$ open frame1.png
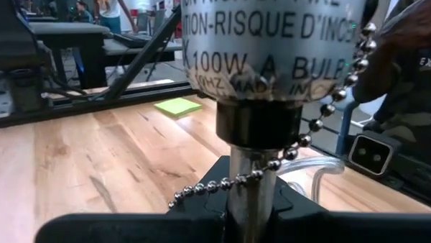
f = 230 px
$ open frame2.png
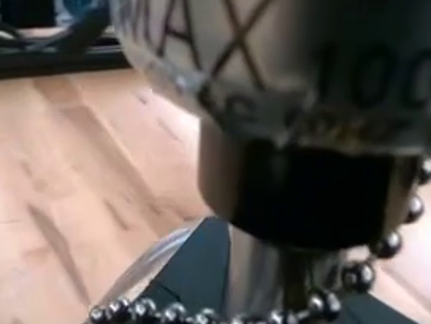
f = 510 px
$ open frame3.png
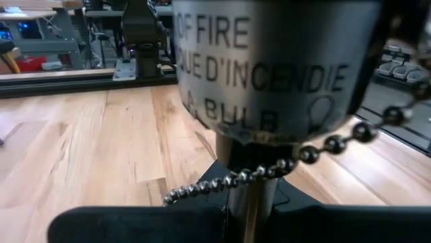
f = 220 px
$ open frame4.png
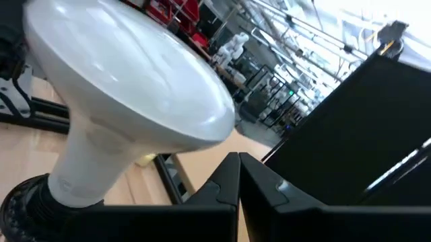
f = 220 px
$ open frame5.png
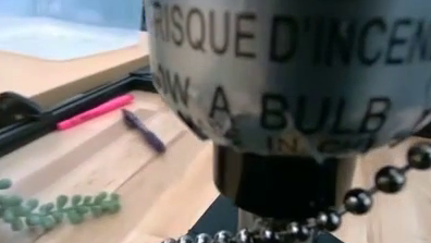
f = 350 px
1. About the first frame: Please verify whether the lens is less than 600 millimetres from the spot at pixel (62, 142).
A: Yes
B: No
A
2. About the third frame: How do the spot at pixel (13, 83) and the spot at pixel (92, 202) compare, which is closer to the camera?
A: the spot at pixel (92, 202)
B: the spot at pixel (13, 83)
A
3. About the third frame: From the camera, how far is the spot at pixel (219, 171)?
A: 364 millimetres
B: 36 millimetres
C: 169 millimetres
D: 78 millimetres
D
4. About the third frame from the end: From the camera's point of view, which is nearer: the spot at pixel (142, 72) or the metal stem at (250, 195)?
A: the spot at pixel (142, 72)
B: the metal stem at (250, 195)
B
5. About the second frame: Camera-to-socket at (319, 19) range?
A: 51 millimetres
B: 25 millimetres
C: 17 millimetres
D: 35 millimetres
A
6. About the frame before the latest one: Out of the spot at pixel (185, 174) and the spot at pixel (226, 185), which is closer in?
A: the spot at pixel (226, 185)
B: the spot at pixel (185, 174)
A
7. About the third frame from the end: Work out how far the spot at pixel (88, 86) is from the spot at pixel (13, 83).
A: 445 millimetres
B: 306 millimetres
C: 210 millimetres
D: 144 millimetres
D
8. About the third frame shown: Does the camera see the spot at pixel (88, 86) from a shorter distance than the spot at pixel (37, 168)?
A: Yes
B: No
B
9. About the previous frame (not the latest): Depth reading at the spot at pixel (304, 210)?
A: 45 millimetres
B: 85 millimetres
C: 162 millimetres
A
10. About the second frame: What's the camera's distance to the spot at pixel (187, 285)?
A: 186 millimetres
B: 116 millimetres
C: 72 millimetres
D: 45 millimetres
C
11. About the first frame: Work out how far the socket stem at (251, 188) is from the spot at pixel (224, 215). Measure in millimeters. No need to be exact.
10 millimetres.
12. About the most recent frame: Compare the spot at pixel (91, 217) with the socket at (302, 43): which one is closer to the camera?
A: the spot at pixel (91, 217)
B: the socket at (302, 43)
B
